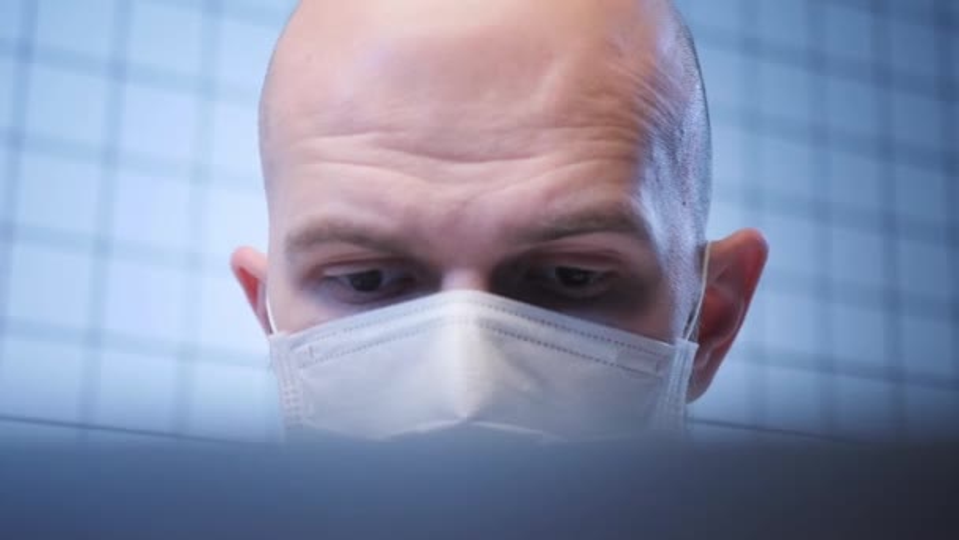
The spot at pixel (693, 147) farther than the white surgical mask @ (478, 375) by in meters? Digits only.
0.107
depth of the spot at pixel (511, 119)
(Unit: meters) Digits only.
0.693
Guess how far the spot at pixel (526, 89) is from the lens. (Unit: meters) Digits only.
0.696
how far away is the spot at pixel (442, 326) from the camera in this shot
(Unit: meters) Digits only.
0.669
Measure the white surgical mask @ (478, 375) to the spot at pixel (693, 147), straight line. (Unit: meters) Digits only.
0.154
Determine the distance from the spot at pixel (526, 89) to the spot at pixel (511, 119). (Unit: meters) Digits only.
0.012
